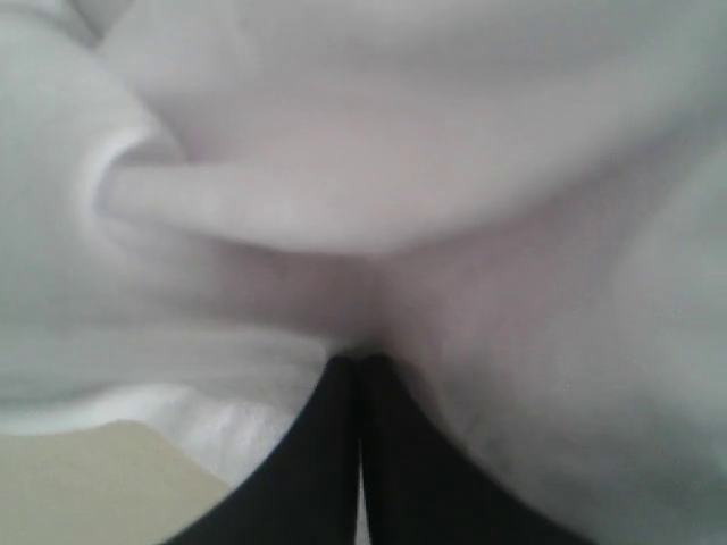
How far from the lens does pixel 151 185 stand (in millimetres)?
113

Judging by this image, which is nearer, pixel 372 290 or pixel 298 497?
pixel 298 497

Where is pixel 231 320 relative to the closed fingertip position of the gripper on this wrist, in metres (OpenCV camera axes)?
(-0.030, -0.018, 0.001)

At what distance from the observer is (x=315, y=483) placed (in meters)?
0.073

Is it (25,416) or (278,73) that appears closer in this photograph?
(278,73)

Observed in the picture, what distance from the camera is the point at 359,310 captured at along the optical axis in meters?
0.115

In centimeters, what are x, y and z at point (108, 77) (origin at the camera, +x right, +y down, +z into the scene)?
(-5.0, -3.4, 11.1)

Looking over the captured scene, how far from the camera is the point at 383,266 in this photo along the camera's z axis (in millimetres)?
110

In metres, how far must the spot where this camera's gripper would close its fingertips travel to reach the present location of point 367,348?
0.013

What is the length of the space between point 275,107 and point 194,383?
0.064m

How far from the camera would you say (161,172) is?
11.3 centimetres

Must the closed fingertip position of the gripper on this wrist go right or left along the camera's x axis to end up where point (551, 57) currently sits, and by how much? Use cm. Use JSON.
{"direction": "right", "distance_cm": 3.1}

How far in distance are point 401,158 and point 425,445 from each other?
0.168 ft

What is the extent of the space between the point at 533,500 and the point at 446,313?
0.044 meters

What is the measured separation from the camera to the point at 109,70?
0.364 ft

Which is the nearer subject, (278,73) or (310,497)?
(310,497)

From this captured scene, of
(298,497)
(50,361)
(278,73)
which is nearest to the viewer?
(298,497)

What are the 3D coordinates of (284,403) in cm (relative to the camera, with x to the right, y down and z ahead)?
(-1.7, 3.4, 12.4)

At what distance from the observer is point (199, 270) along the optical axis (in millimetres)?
117

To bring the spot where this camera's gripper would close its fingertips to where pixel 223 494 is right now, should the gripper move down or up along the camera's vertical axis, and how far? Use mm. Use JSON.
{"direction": "down", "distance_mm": 24}

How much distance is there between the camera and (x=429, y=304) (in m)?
0.112

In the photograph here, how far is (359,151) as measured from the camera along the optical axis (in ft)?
0.348

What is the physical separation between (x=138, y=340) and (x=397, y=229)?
2.54 inches

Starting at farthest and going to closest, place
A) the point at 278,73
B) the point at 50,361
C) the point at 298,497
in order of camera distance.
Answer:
the point at 50,361 > the point at 278,73 > the point at 298,497

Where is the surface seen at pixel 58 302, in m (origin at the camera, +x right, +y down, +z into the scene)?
(-0.066, 0.012, 0.123)

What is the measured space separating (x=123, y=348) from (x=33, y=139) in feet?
0.157
